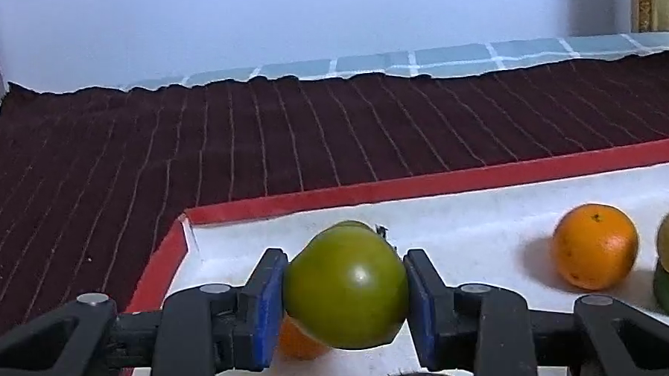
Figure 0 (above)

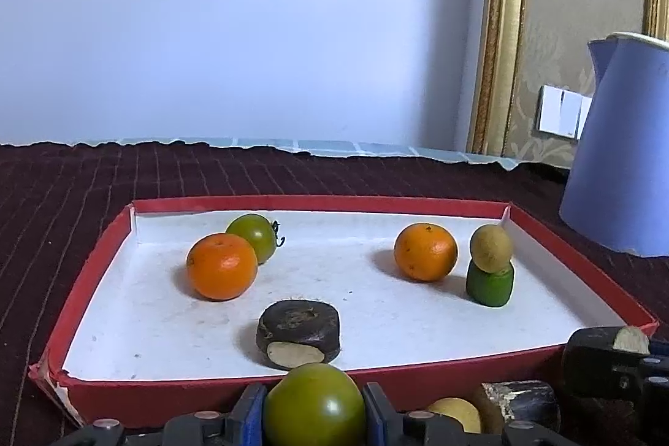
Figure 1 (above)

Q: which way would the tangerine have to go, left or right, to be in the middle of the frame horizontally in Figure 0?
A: Left.
